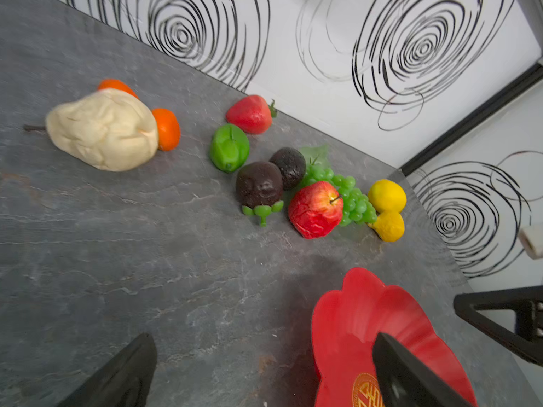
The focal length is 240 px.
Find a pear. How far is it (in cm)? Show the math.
Position in the image: (389, 226)
Edges: (378, 235), (401, 217)
Size in the image = √((401 − 378)² + (235 − 217)²) = 29 px
Actual size ≈ 5.2 cm
Distance = focal length × actual size / size in the image = 240 × 5.2 / 29 = 43.0 cm
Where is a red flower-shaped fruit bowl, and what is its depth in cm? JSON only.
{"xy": [351, 323], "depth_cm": 28.0}
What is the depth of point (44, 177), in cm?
20.3
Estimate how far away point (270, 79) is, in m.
0.51
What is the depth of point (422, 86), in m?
0.59
